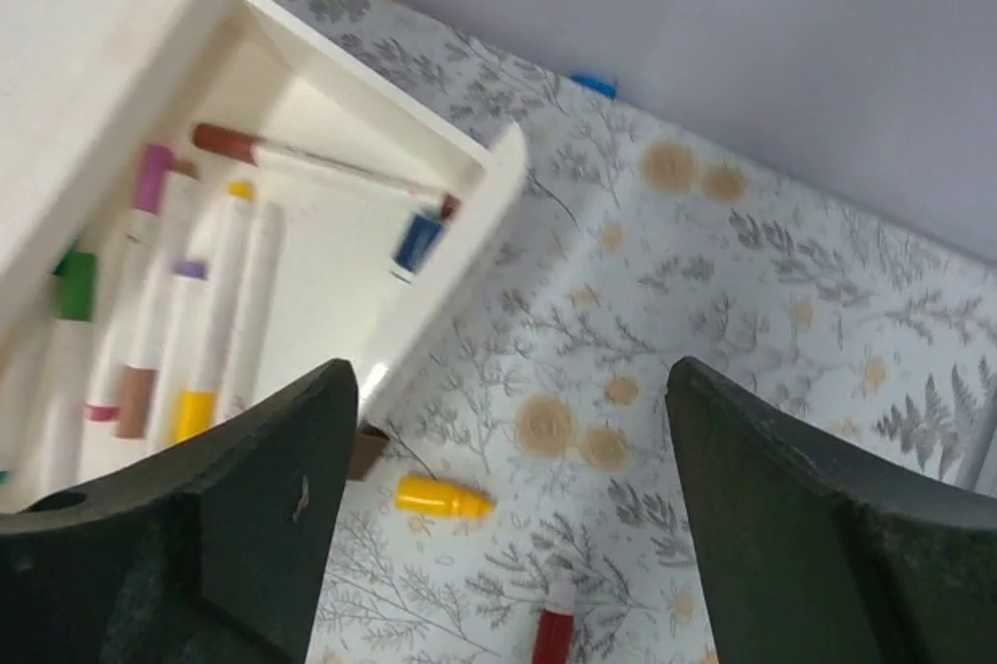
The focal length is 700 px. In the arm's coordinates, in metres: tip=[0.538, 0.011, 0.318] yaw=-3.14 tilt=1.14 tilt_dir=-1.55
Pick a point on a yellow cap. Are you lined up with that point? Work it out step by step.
Yellow cap: pixel (443, 499)
Spot straight below the gripper: (535, 439)
Gap right in the image ≈ -0.058 m
Gap up in the image ≈ -0.037 m
Image right, in the arm's axes = (cos(yaw), sin(yaw)) = (cos(-3.14), sin(-3.14)) = (-1.000, -0.002)
Image up, in the arm's axes = (-sin(yaw), cos(yaw)) = (0.002, -1.000)
Move = gap right × image right + gap up × image up = -0.058 × (-1.000, -0.002) + (-0.037) × (0.002, -1.000) = (0.058, 0.037) m
New position = tip + move = (0.538, 0.011) + (0.058, 0.037) = (0.596, 0.048) m
Distance to move = √(0.058² + 0.037²) = 0.069 m
Lined up (within 0.02 m)? 0.069 ≥ 0.02, so no
